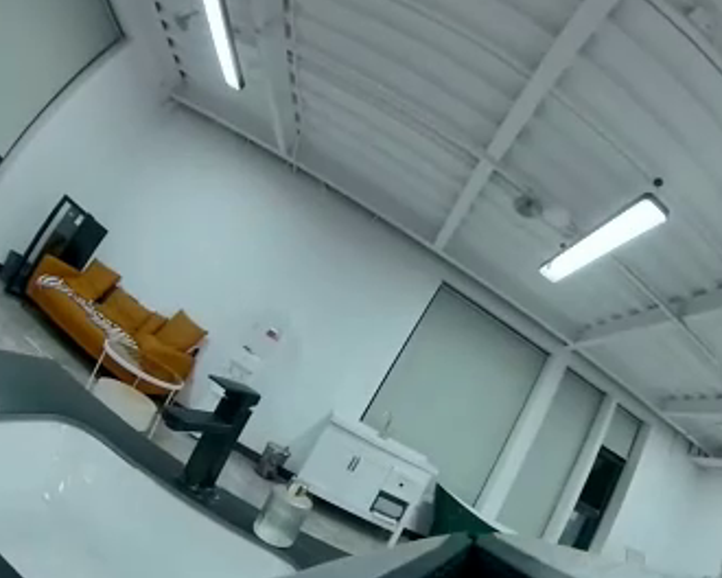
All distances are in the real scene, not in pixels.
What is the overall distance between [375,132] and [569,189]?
67.39 inches

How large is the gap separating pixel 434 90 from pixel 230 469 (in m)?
3.216

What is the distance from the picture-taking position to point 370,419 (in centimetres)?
318.7

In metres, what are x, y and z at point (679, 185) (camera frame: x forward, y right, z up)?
(1.394, 1.769, 0.760)

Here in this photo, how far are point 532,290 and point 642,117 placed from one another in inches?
88.13

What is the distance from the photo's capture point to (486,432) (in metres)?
3.197

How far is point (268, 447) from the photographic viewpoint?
2.824m

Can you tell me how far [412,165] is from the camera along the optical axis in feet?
9.890

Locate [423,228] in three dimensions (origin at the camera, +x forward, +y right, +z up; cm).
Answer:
(356.2, 63.8, 65.2)

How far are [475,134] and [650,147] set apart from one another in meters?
1.189

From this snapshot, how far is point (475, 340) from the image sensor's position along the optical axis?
351.0cm

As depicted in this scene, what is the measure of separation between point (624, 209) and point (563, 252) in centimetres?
63.2

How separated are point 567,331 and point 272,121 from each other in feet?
13.383

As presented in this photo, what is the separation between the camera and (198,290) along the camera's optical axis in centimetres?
351.6

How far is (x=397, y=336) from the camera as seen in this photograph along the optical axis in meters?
3.439

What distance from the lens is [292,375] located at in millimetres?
3246

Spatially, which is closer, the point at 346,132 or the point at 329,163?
the point at 346,132

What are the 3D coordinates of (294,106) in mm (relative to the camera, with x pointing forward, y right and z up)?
(3298, -705, 1771)

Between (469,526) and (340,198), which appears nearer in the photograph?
(469,526)

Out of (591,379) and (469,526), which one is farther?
(591,379)

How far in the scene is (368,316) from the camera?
3479mm
